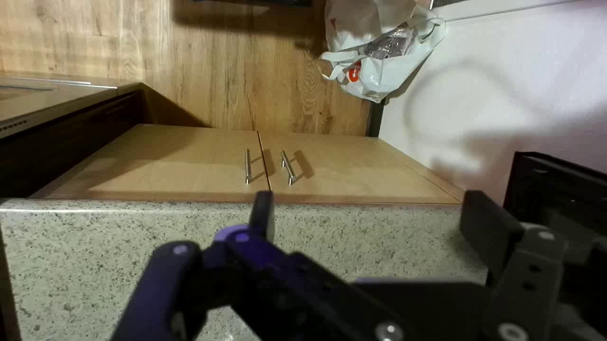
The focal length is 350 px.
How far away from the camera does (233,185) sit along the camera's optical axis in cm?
71.9

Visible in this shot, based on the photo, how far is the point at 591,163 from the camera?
1.787 feet

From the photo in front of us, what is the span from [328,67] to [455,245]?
71.1cm

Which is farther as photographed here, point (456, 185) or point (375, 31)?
point (375, 31)

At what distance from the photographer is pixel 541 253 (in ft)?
0.35

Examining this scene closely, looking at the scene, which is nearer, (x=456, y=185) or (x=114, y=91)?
(x=456, y=185)

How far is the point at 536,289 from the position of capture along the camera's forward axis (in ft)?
0.28

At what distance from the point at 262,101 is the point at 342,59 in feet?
1.30

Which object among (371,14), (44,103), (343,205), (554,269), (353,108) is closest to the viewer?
(554,269)

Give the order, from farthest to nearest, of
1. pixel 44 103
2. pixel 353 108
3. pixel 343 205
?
pixel 353 108 → pixel 44 103 → pixel 343 205

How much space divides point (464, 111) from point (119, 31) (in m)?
1.12

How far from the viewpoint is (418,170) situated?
0.97 metres

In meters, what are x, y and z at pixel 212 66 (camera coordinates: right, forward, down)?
(-0.335, 1.259, -0.380)

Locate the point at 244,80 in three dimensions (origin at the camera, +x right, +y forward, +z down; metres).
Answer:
(-0.226, 1.294, -0.340)

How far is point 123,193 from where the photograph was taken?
619 millimetres

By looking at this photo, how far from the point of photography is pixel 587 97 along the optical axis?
0.55 metres

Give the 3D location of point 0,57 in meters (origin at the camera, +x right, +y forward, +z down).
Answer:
(-0.993, 1.134, -0.373)

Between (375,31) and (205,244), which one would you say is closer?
(205,244)

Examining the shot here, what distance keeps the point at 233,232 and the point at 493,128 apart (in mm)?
775

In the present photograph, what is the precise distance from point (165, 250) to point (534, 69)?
29.58 inches

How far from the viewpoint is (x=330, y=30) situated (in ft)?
3.56

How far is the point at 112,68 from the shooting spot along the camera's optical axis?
120.3 cm

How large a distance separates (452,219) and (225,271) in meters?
0.57
